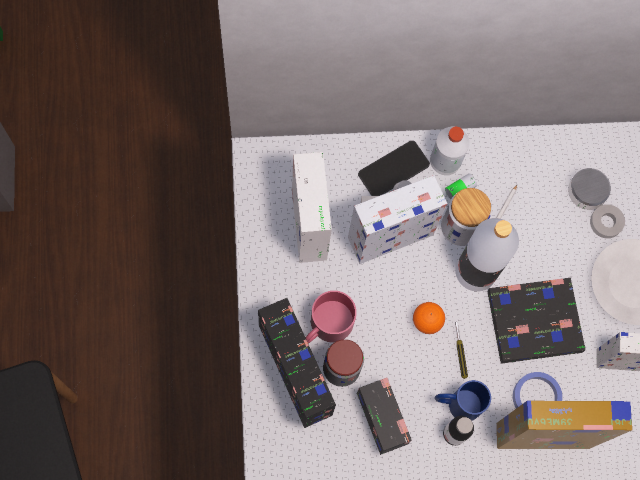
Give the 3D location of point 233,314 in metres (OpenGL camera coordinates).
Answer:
(-0.246, -0.212, -3.333)

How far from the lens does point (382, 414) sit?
7.524ft

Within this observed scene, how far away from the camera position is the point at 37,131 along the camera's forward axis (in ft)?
11.376

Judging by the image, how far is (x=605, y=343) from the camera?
2.350 m

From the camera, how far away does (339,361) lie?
7.428 feet

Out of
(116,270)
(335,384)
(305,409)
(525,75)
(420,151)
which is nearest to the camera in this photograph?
(305,409)

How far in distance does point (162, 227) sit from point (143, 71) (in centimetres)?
49.6

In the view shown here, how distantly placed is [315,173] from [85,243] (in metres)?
1.302

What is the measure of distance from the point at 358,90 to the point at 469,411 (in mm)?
830

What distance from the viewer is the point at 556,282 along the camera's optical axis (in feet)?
7.958

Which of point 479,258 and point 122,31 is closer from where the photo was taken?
point 479,258

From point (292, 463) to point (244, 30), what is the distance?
89.0 centimetres

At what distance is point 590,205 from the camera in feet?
8.112

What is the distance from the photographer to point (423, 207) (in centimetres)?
226.3

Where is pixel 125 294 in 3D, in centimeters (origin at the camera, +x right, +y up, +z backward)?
(-55.3, -15.5, -333.9)

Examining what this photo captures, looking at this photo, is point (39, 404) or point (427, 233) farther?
point (39, 404)

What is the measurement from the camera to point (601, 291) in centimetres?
244.0
